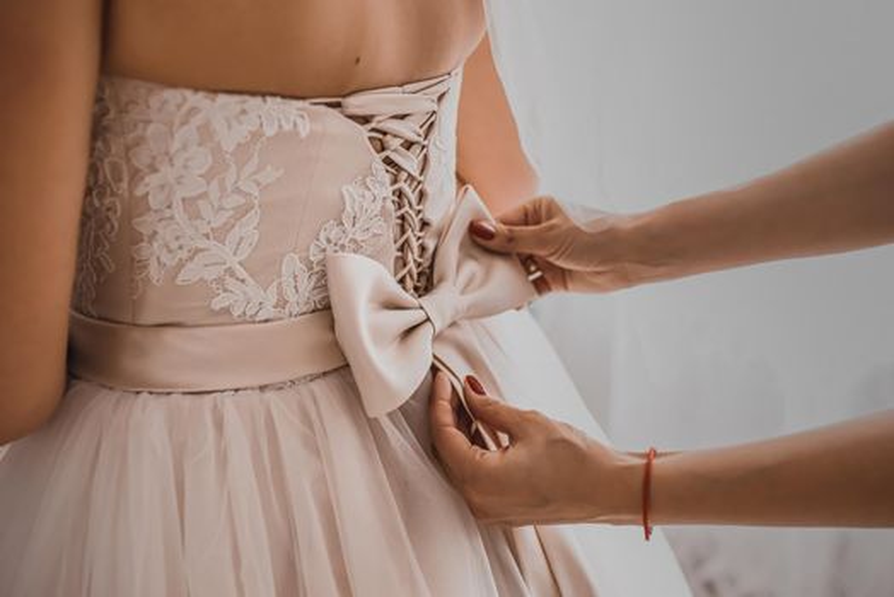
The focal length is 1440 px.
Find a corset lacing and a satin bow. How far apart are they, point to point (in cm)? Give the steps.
Corset lacing: at (403, 162), depth ≈ 100.1 cm
Satin bow: at (412, 321), depth ≈ 100.2 cm
Difference across the image ≈ 11.1 cm
Depth difference = 100.2 - 100.1 = 0.1 cm
Total distance = √(difference across the image² + depth difference²) = √(11.1² + 0.1²) = 11.1 cm
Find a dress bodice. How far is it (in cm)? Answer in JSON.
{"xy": [256, 197], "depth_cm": 94.0}
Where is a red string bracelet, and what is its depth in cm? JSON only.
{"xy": [647, 490], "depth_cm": 95.1}
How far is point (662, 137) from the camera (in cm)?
102.6
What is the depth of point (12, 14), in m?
0.839
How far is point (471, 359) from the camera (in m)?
1.089
